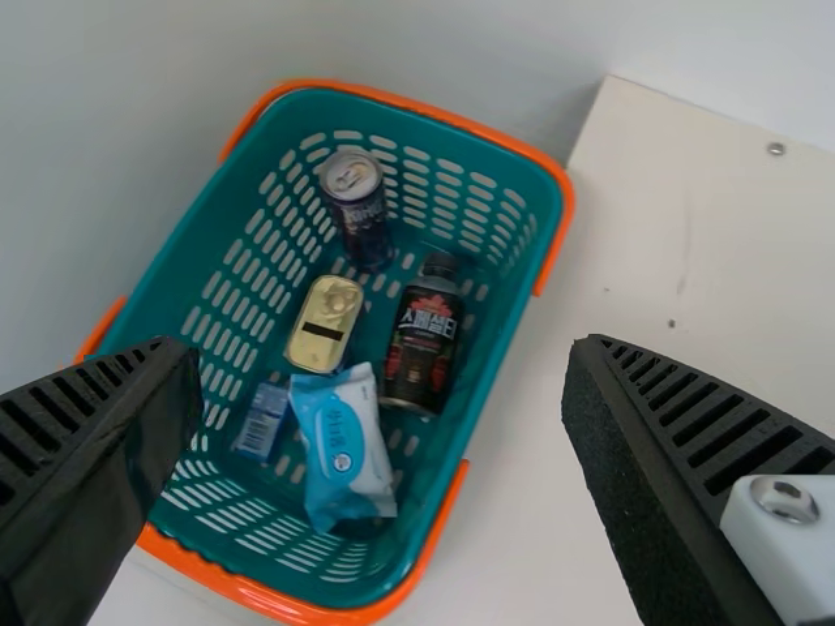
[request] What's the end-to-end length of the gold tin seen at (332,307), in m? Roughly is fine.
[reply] around 0.10 m
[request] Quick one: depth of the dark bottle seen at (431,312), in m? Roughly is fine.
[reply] around 0.49 m
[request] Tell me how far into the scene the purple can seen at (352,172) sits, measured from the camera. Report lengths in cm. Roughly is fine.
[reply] around 45 cm
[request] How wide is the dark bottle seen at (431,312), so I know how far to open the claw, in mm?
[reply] around 61 mm
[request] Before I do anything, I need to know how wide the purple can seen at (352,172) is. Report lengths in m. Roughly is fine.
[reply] around 0.05 m
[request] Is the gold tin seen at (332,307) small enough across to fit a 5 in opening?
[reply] yes
